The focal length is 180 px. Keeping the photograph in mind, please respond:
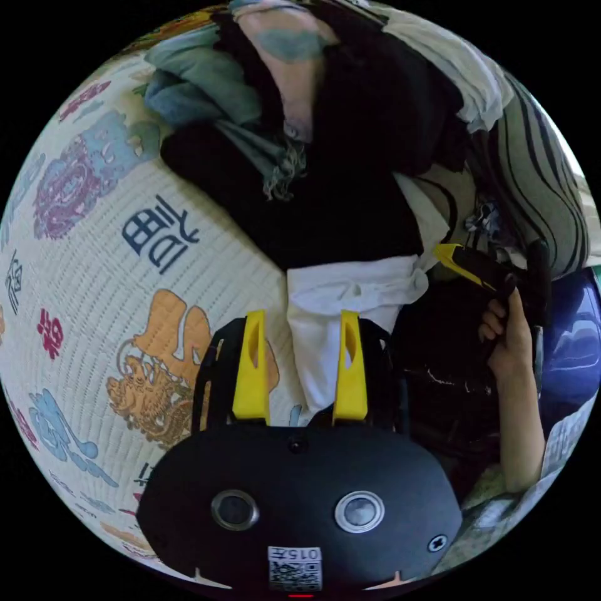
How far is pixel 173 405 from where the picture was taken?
0.132 m

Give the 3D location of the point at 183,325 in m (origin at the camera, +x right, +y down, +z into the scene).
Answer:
(-0.109, 0.016, 0.139)

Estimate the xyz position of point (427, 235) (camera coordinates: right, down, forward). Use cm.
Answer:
(26.1, -15.0, 29.6)

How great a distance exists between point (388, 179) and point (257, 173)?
19.9 cm

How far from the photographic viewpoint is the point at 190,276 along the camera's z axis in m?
0.142

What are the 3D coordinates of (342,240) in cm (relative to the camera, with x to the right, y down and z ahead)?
(5.0, -8.4, 20.8)

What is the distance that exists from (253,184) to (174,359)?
0.185 metres

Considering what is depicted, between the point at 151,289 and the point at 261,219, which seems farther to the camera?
the point at 261,219

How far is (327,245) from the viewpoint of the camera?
202 mm

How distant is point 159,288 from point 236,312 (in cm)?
7.9

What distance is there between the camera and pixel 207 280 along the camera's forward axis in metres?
0.152

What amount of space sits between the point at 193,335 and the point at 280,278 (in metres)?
0.113

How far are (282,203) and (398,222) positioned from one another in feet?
0.618

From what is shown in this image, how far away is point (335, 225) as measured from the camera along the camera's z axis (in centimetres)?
19.9

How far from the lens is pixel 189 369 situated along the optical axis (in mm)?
142

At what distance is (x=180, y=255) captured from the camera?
0.443 feet

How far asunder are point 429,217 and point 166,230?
43.4 cm

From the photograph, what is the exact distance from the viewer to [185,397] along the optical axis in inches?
5.51

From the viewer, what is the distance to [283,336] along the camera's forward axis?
21.0cm

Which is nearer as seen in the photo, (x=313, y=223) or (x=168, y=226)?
(x=168, y=226)

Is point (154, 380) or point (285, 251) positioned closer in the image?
point (154, 380)
